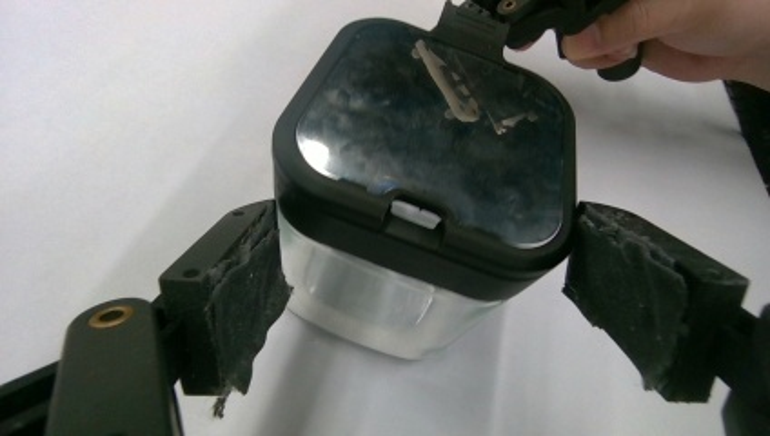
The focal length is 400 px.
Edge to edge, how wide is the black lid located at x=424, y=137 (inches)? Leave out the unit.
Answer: 2.8
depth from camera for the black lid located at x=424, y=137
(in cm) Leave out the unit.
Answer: 10.2
